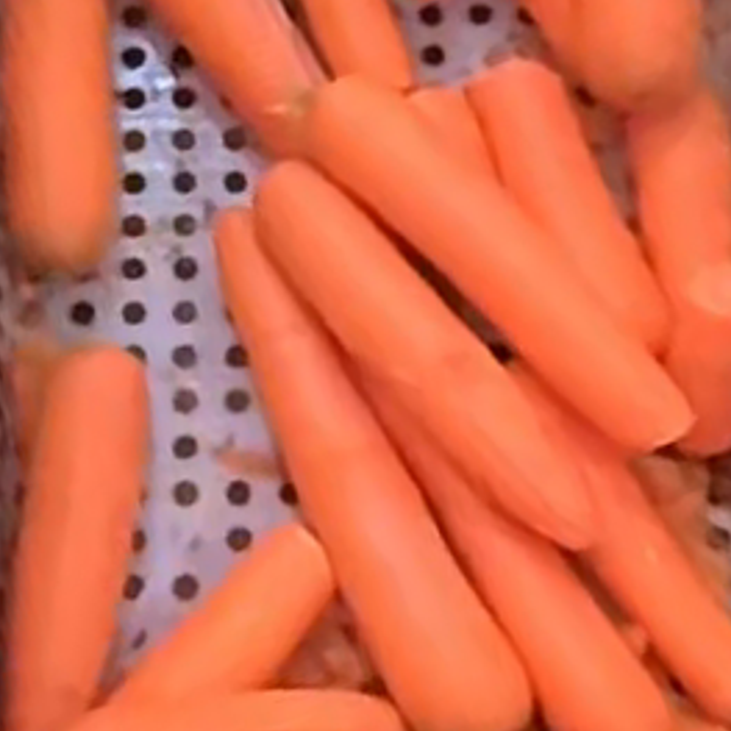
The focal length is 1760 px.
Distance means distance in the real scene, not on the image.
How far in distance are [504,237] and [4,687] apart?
267 millimetres

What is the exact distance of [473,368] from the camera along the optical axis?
691 mm

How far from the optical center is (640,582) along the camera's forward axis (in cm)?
71.3

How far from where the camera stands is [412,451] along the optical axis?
70.9cm

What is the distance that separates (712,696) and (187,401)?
24.5cm

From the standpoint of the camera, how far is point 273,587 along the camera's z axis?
69.8 cm

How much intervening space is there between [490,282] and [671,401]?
0.275 ft

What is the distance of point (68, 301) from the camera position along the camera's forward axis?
75.7 centimetres

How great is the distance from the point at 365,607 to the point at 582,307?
0.478ft

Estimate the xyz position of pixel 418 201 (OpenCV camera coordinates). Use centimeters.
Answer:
(2.1, -6.5, 71.3)

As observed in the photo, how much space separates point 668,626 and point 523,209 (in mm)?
180

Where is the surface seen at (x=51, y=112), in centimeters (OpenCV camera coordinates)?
(-13.3, -10.8, 74.4)

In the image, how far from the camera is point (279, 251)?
71.5cm

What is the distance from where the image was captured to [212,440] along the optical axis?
745mm

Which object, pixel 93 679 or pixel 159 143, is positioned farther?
pixel 159 143

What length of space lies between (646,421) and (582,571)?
0.066 metres

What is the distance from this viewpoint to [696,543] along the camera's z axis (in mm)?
742

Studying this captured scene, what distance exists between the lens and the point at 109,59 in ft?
2.546

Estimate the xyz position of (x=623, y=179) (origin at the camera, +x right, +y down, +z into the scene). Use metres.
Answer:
(0.111, -0.080, 0.782)
